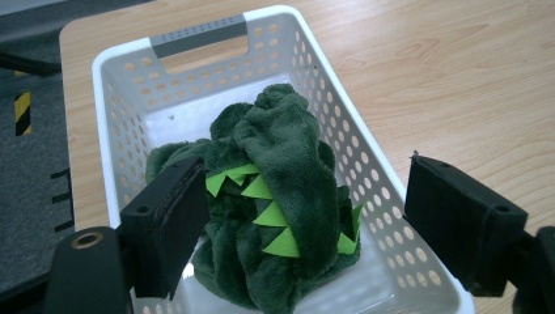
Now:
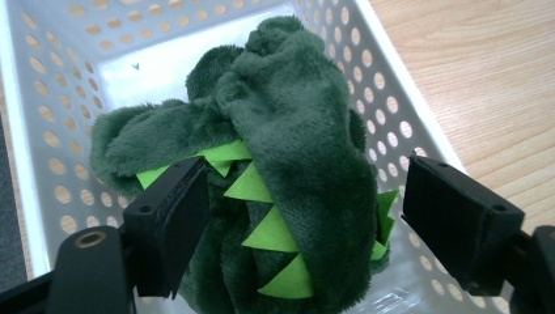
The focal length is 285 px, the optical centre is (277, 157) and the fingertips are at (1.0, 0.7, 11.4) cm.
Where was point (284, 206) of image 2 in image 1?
[279, 197]
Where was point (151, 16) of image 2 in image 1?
[186, 82]
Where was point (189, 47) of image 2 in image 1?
[211, 104]
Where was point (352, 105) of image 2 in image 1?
[331, 143]
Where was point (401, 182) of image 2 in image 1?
[367, 198]
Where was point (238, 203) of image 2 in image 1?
[248, 207]
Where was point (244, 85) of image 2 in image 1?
[253, 129]
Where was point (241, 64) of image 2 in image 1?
[252, 115]
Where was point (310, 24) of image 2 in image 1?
[301, 87]
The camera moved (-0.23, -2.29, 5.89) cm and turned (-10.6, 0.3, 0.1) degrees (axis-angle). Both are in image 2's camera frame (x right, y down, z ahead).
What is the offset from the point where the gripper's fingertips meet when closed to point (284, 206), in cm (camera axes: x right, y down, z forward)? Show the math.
Same point in image 1: (279, 197)
Lens distortion: small
Without the rotation = (279, 197) rotated by (10.6, -0.3, -0.1) degrees = (278, 144)
Shift in y = 144 - 206 = -62 px
Pixels from centre = 144 - 157 = -13 px
Depth = (focal length × move down - pixels from centre × move ahead) / shift = (285 × (-2.29) - (-13) × 5.89) / (-62) = (-652.65 - (-76.57)) / (-62) = -576.08 / (-62) = 9.3 cm
Right of the camera = (x - centre x) × depth / focal length = (284 - 277) × 9.3 / 285 = 0.2 cm
Down from the camera = (y - centre y) × depth / focal length = (206 - 157) × 9.3 / 285 = 1.6 cm
Offset = (right, down, depth) - fingertips = (0.2, 1.6, 9.3) - (1.0, 0.7, 11.4) = (-0.8, 0.9, -2.1) cm
Between the fingers? yes
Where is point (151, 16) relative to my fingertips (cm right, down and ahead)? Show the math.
Same point in image 1: (186, 82)
Lens distortion: small
Without the rotation = (186, 82) rotated by (10.6, -0.3, -0.1) degrees = (178, 22)
Shift in x = 178 - 151 = 27 px
Pixels from centre = 178 - 277 = -99 px
Depth = (focal length × move right - pixels from centre × move ahead) / shift = (285 × (-0.23) - (-99) × 5.89) / 27 = (-65.55 - (-583.11)) / 27 = 517.56 / 27 = 19.2 cm
Right of the camera ≈ -8.6 cm
Down from the camera ≈ -9.6 cm
Offset = (right, down, depth) - fingertips = (-8.6, -9.6, 19.2) - (1.0, 0.7, 11.4) = (-9.6, -10.3, 7.8) cm
Between the fingers? no
